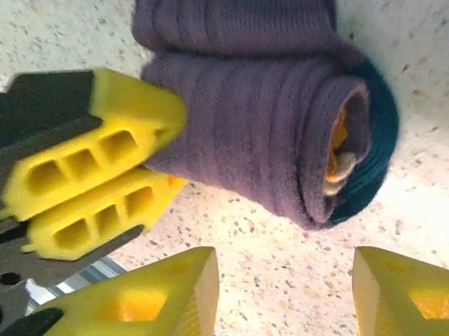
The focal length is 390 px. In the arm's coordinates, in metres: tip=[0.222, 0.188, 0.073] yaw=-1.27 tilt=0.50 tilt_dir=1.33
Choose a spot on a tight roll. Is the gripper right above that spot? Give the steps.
Tight roll: at (258, 138)
Where the gripper would land: (334, 206)
Error right in the picture ≈ -0.020 m
Error up in the picture ≈ 0.023 m
Picture right, in the arm's axes = (cos(yaw), sin(yaw)) = (cos(-1.27), sin(-1.27)) = (0.296, -0.955)
Picture up, in the arm's axes = (-sin(yaw), cos(yaw)) = (0.955, 0.296)
Move = error right × picture right + error up × picture up = -0.020 × (0.296, -0.955) + 0.023 × (0.955, 0.296) = (0.016, 0.026) m
Target = tip + move = (0.222, 0.188) + (0.016, 0.026) = (0.238, 0.214) m
Length of the move = √(0.016² + 0.026²) = 0.031 m
Lined up (within 0.02 m)? 0.031 ≥ 0.02, so no
